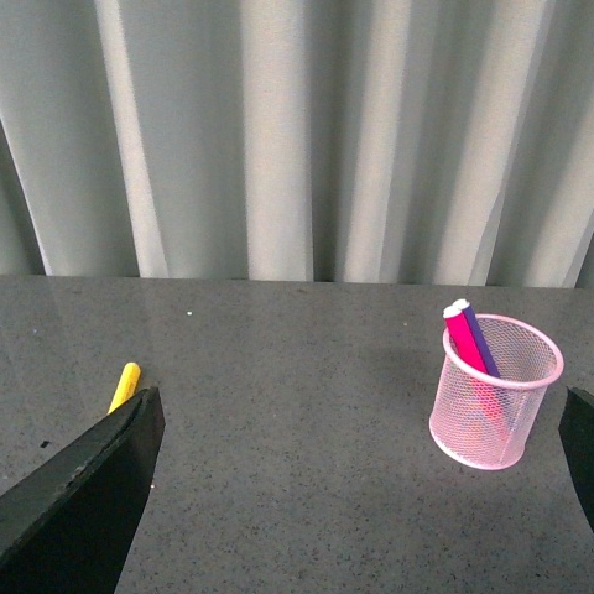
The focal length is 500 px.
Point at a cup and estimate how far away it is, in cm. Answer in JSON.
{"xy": [496, 391], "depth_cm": 35.4}
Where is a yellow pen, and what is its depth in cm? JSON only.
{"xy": [124, 387], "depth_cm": 45.6}
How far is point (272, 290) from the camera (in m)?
0.65
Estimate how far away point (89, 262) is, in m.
0.66
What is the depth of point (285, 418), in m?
0.44
